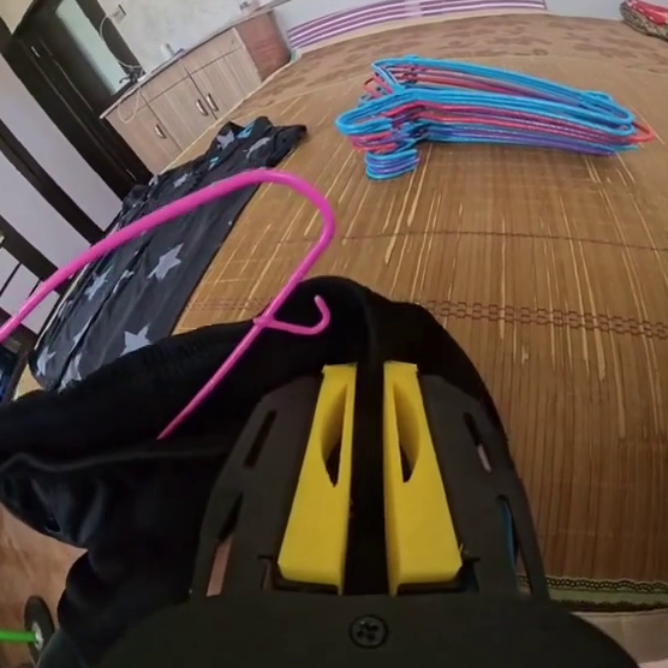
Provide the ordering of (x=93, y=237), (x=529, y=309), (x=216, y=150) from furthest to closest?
(x=93, y=237)
(x=216, y=150)
(x=529, y=309)

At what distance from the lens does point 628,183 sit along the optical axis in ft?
0.832

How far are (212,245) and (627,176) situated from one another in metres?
0.524

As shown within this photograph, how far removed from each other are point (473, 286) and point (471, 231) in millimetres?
69

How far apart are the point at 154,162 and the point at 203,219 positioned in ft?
6.488

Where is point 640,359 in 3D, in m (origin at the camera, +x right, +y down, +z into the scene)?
(0.205, 0.012, 0.165)

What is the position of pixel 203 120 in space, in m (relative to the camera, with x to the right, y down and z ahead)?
(-0.736, -1.179, 1.604)

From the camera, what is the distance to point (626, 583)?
101 millimetres

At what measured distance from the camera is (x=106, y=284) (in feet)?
1.852

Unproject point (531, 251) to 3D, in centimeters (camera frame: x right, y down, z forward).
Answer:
(16.3, -7.3, 24.8)

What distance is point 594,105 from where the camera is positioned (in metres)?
0.240

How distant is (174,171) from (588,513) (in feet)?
3.450

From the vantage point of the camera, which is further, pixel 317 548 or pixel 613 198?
pixel 613 198

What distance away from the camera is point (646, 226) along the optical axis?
218 mm

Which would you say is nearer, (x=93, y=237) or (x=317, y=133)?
(x=317, y=133)

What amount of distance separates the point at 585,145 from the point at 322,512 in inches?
16.96

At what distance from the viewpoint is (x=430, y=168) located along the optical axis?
368mm

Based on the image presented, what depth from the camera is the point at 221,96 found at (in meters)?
1.461

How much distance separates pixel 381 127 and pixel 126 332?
40.3 centimetres

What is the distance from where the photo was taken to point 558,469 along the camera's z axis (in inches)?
6.06

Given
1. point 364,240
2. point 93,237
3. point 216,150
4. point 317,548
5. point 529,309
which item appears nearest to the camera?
point 317,548

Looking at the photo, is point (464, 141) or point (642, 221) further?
point (464, 141)

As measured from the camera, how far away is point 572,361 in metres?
0.186
